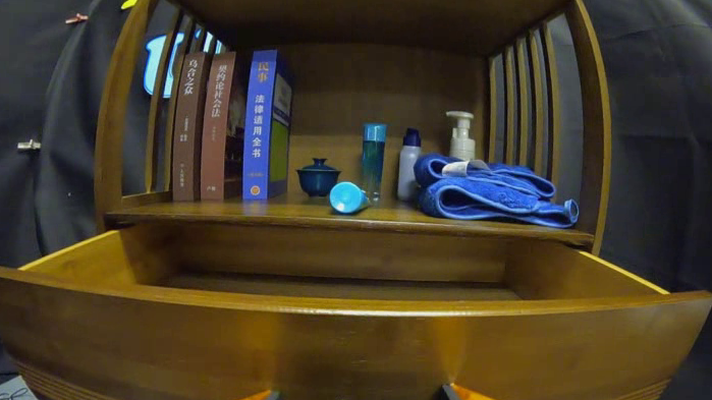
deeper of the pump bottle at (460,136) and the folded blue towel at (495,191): the pump bottle
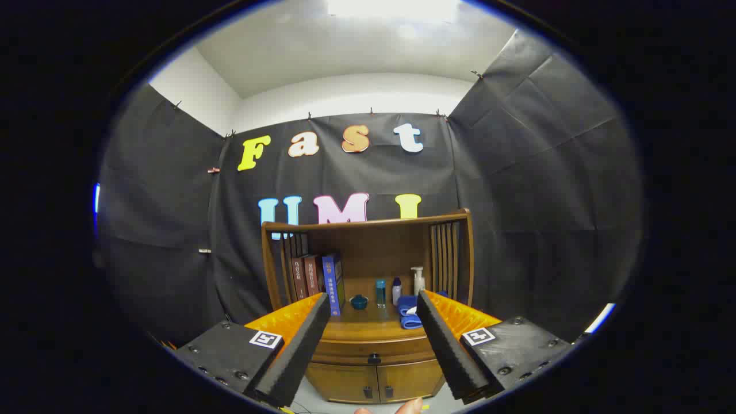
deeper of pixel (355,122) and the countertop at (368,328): pixel (355,122)
